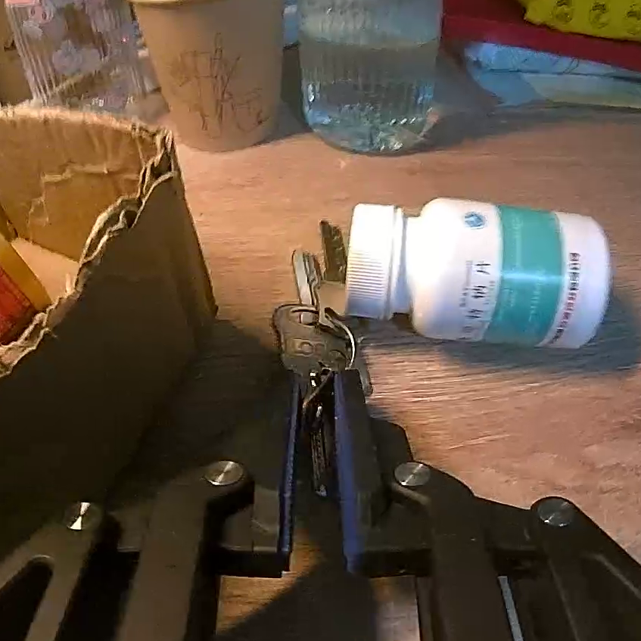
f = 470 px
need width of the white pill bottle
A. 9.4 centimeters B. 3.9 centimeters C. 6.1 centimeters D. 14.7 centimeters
B
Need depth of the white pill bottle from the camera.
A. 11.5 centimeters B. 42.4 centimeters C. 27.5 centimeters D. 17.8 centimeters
A
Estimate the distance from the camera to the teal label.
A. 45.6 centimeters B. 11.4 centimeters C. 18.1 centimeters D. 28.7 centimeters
B
